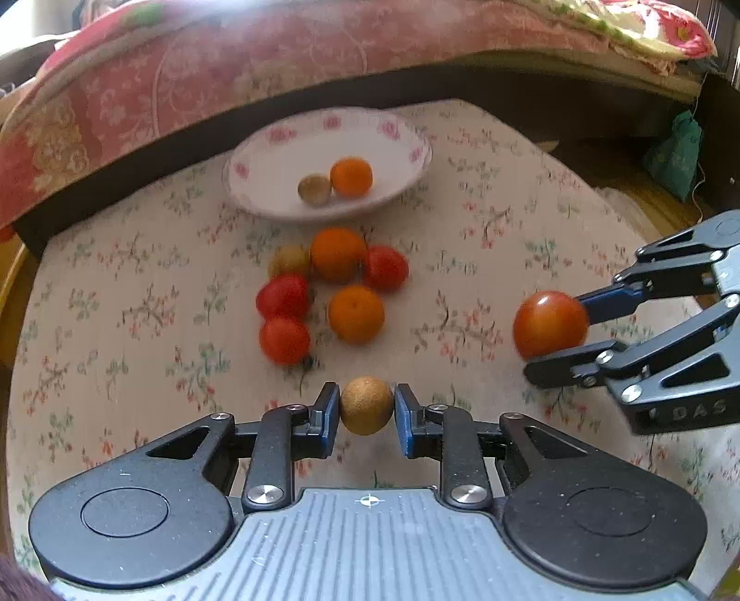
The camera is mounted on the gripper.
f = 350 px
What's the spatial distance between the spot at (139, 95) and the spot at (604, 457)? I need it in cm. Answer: 44.5 centimetres
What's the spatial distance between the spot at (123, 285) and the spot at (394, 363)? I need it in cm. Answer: 22.8 centimetres
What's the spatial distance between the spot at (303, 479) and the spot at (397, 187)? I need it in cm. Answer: 21.6 centimetres
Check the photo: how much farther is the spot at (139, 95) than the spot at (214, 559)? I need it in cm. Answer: 21.5 centimetres
